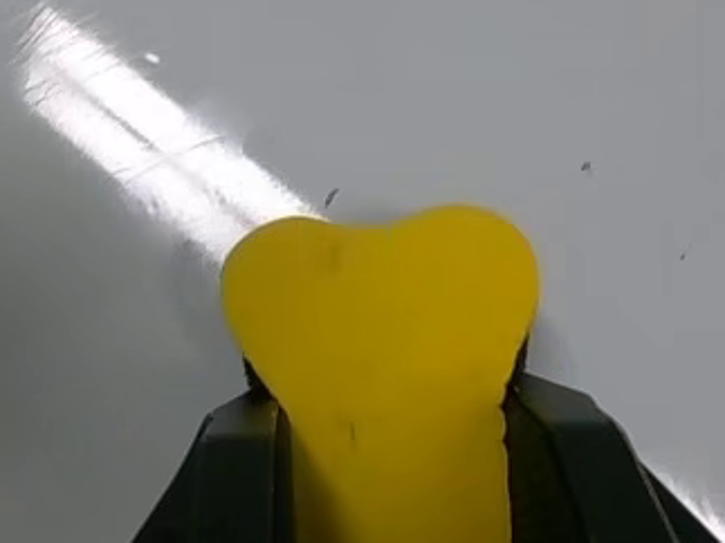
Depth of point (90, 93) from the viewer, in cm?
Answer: It's roughly 12.2 centimetres from the lens.
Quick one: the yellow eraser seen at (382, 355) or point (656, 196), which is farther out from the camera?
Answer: That's point (656, 196).
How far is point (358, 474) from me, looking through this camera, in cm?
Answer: Depth: 9.0 centimetres.
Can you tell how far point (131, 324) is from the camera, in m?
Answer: I'd estimate 0.113 metres.
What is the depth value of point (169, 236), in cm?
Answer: Close to 11.7 centimetres.
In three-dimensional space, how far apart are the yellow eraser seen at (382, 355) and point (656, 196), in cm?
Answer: It's about 4.6 centimetres.
